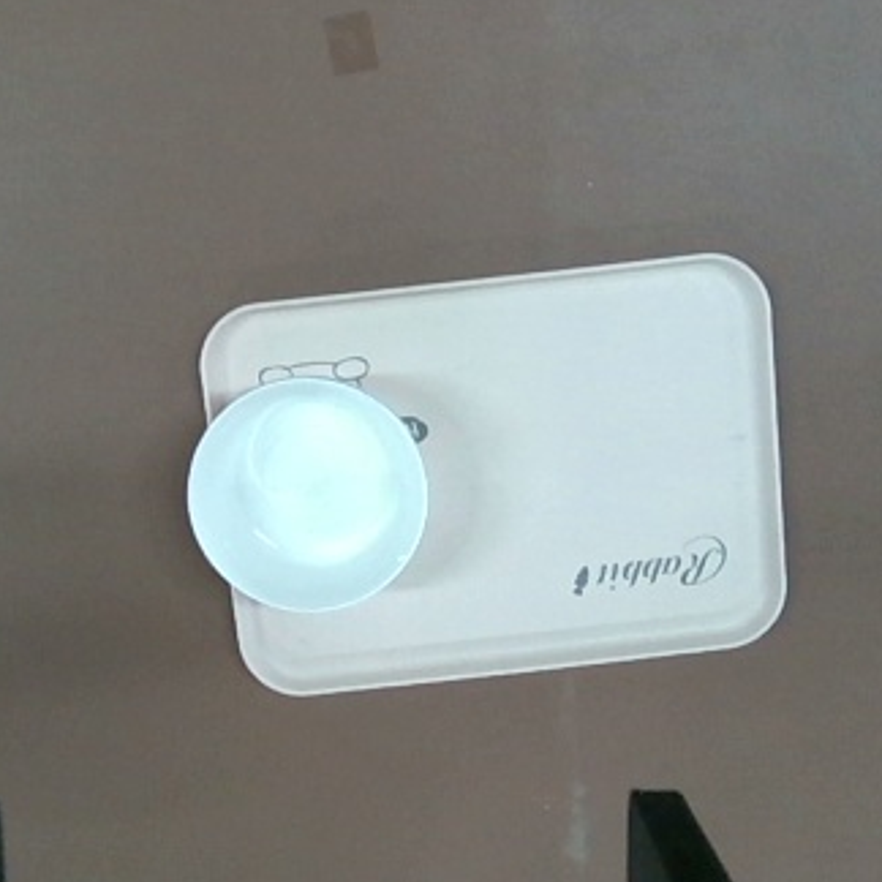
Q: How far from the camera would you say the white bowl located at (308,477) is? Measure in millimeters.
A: 563 millimeters
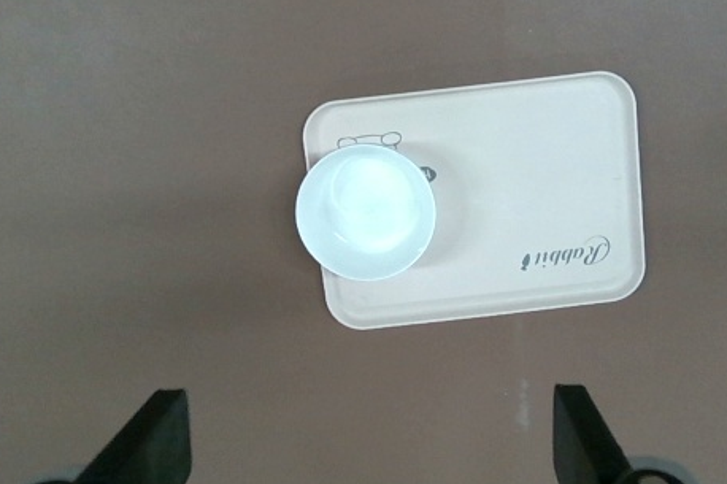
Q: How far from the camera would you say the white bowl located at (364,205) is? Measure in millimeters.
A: 563 millimeters
